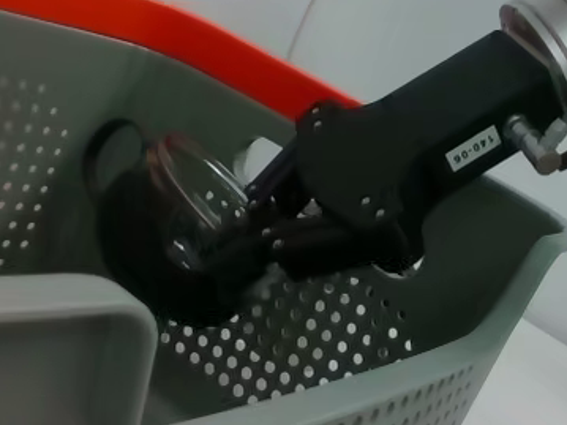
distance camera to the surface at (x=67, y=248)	50.8 cm
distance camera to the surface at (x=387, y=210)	35.9 cm
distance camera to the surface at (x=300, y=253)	37.7 cm
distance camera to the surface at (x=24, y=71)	44.8 cm
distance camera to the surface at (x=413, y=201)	36.8 cm
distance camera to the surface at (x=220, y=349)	49.5 cm
